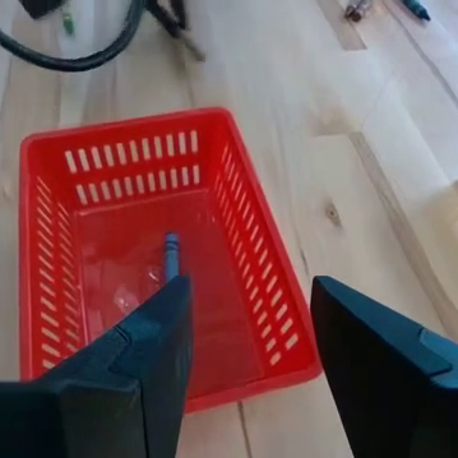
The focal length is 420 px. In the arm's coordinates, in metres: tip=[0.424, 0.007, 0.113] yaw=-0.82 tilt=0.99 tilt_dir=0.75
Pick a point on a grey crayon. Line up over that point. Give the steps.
Grey crayon: at (171, 250)
Going straight down, the gripper lands at: (241, 406)
Offset right in the image ≈ -0.039 m
Offset up in the image ≈ 0.079 m
Image right, in the arm's axes = (cos(yaw), sin(yaw)) = (cos(-0.82), sin(-0.82)) = (0.682, -0.731)
Image up, in the arm's axes = (-sin(yaw), cos(yaw)) = (0.731, 0.682)
Move = offset right * image right + offset up * image up = -0.039 * (0.682, -0.731) + 0.079 * (0.731, 0.682) = (0.031, 0.082) m
Goal = tip + move = (0.424, 0.007) + (0.031, 0.082) = (0.455, 0.089) m
Distance to move = sqrt(0.031^2 + 0.082^2) = 0.088 m
Lined up before the move (within 0.02 m)? 0.088 >= 0.02, so no
